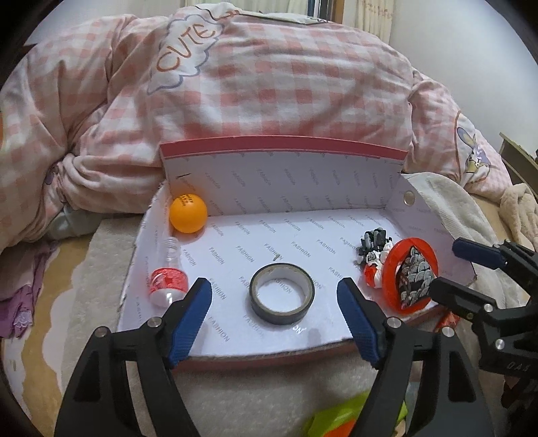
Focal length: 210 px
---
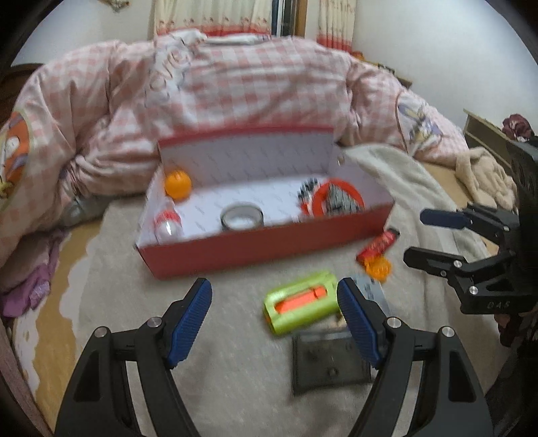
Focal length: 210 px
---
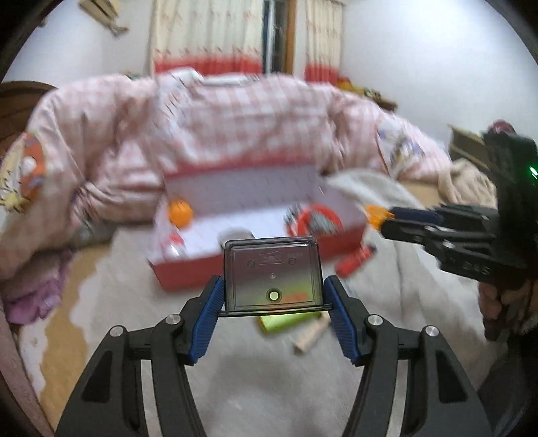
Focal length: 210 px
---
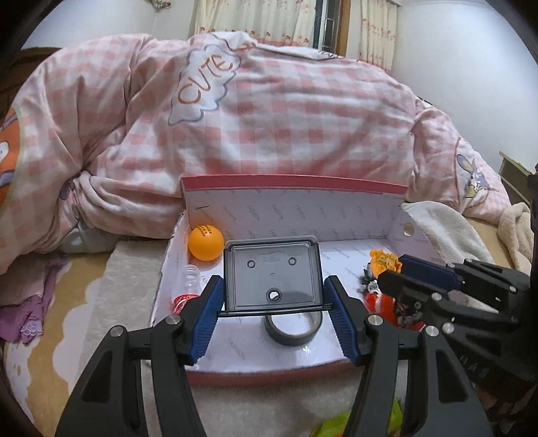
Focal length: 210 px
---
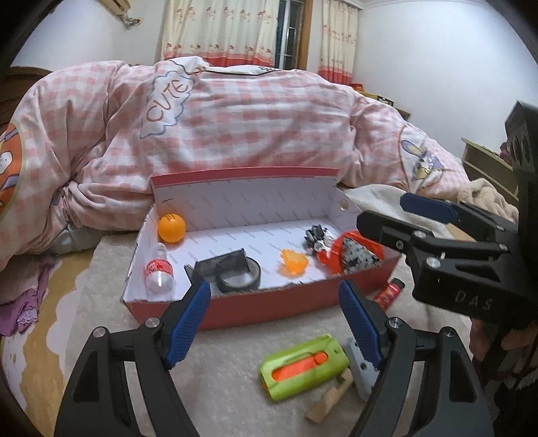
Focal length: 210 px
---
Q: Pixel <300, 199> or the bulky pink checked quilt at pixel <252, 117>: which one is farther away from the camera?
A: Pixel <300, 199>
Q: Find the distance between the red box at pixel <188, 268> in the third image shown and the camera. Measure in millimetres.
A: 204 millimetres
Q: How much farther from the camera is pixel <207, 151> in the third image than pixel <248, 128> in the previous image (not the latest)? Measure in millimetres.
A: 116 millimetres
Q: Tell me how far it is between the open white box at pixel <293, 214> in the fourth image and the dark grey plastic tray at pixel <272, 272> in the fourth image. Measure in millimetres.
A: 122 millimetres
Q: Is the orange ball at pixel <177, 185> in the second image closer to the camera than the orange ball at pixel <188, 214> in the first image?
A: Nope
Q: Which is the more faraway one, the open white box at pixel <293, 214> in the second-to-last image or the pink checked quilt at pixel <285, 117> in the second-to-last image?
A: The open white box
